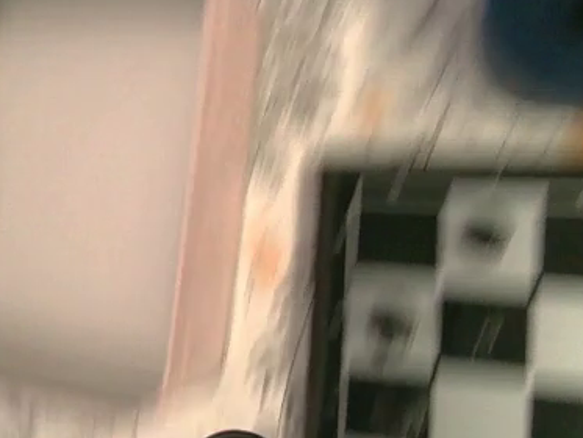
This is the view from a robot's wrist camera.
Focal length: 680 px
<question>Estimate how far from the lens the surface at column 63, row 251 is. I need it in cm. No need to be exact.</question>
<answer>31</answer>
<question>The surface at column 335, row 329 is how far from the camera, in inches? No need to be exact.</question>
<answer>10</answer>
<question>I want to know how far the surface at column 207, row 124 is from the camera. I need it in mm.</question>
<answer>240</answer>
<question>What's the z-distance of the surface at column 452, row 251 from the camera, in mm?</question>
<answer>250</answer>
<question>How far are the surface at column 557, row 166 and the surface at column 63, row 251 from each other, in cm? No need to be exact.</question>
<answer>21</answer>
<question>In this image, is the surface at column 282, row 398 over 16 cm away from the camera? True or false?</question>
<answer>true</answer>
